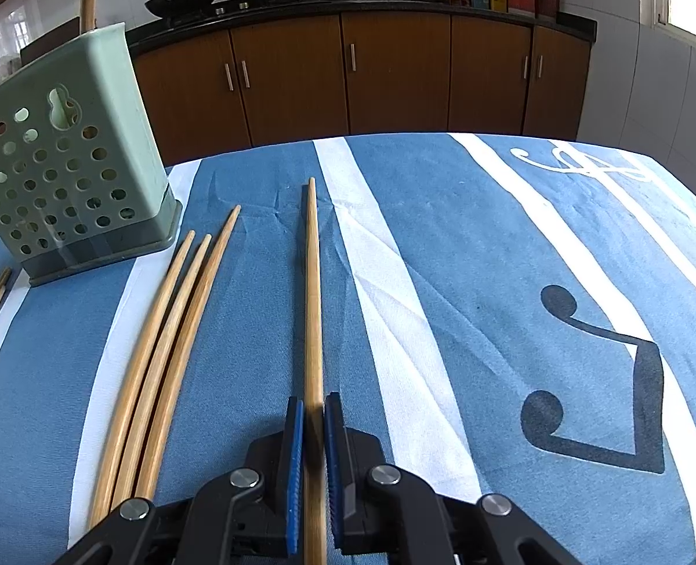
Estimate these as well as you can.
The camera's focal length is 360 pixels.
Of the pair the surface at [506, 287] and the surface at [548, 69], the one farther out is the surface at [548, 69].
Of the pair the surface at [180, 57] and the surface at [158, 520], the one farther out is the surface at [180, 57].
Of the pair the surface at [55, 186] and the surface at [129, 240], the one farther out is the surface at [129, 240].
